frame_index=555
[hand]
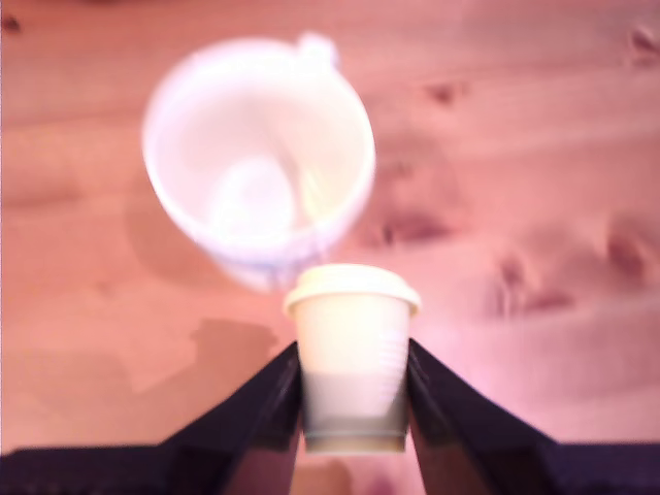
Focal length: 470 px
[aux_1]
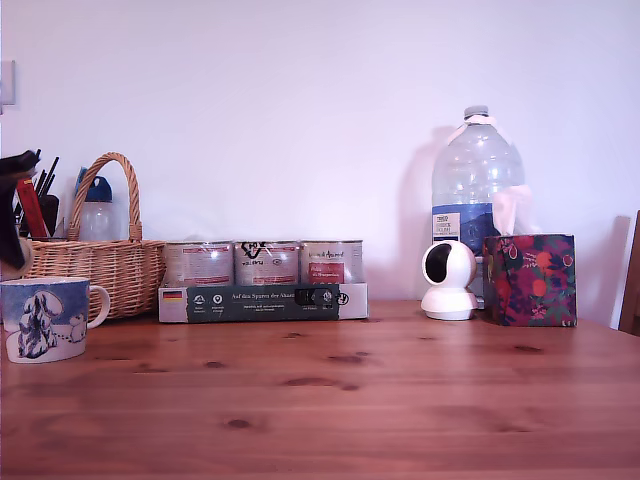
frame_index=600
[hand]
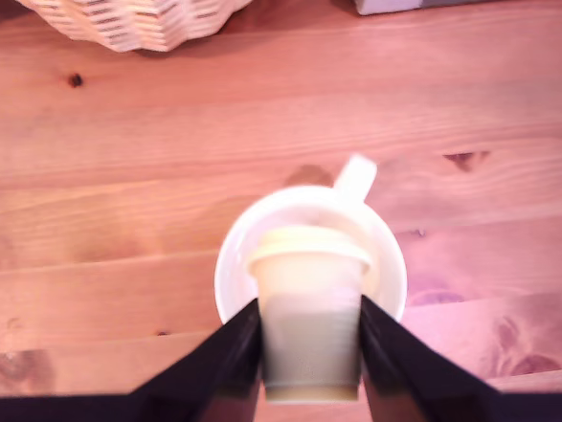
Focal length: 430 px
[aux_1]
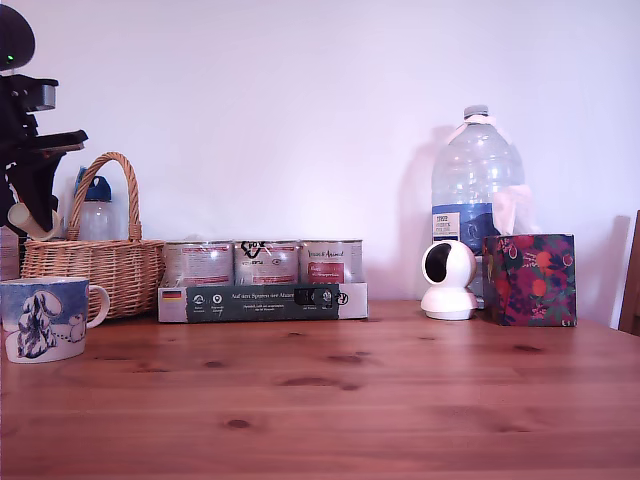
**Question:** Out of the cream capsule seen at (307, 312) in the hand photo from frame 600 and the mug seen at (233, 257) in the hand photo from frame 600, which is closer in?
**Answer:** The cream capsule

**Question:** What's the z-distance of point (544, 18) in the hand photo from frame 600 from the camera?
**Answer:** Approx. 29.4 cm

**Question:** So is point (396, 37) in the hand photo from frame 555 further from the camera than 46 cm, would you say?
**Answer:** No

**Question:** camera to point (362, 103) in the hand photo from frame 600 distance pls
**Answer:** Approx. 28.3 cm

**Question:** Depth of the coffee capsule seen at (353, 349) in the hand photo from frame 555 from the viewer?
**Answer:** Approx. 11.0 cm

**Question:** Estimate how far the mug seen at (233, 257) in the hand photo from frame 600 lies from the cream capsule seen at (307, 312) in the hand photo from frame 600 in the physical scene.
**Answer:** Approx. 9.0 cm

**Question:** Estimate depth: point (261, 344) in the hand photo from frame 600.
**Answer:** Approx. 11.6 cm

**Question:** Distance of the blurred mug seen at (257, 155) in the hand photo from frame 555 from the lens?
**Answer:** Approx. 24.7 cm

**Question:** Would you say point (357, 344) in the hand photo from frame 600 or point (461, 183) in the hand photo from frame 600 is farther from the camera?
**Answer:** Point (461, 183) in the hand photo from frame 600

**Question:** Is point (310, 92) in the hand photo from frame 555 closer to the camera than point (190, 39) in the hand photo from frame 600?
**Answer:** Yes

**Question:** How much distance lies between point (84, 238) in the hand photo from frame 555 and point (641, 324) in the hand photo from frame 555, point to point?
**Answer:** Approx. 29.3 cm

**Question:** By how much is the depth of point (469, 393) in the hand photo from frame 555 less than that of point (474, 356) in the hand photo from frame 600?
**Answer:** 16.6 cm

